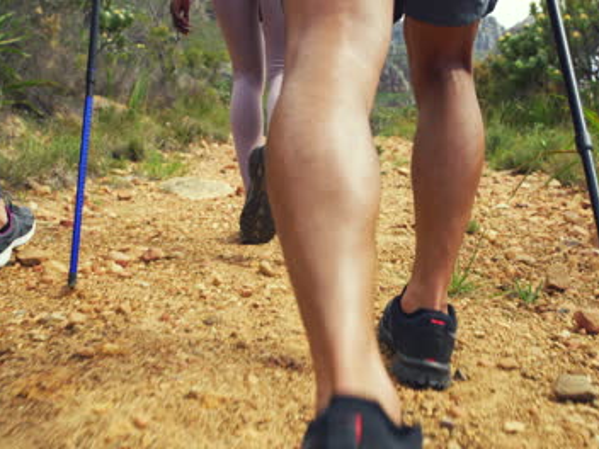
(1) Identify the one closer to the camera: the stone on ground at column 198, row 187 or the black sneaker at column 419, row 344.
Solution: The black sneaker
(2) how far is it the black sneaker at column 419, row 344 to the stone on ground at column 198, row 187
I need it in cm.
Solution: 163.7 cm
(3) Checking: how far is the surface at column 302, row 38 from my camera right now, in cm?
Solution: 77.2 cm
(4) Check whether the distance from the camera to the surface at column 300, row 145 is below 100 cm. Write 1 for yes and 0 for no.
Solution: 1
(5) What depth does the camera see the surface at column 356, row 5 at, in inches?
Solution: 29.9 in
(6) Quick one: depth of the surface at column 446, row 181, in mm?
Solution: 1019 mm
